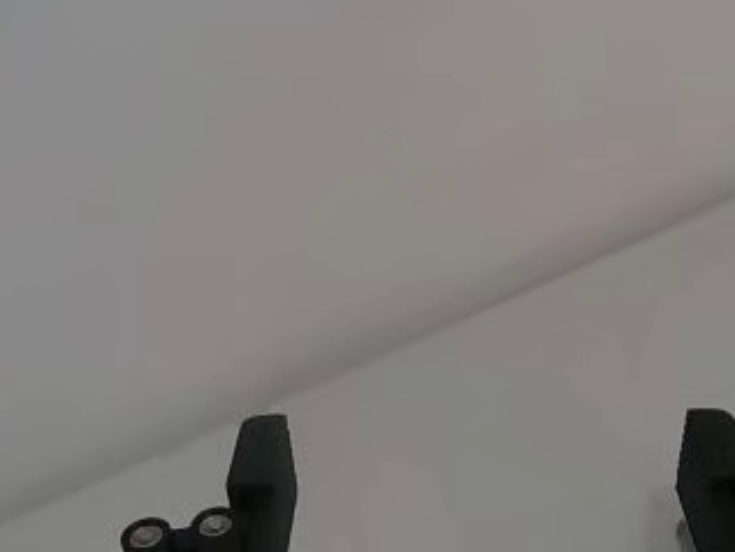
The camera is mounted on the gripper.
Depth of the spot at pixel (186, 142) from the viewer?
35.5 centimeters, roughly.
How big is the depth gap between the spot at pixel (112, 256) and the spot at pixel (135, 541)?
Roughly 21.5 centimeters.
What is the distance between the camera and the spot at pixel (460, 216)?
Approximately 43.7 centimeters.
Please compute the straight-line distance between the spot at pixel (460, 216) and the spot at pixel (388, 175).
Roughly 4.9 centimeters in a straight line.
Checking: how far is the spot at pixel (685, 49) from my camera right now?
The depth is 45.8 centimeters.
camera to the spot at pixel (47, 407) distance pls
Roughly 37.3 centimeters.
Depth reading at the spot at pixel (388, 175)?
It's about 40.6 centimeters away.
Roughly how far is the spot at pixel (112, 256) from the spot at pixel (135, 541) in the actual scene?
My estimate is 22.8 centimeters.
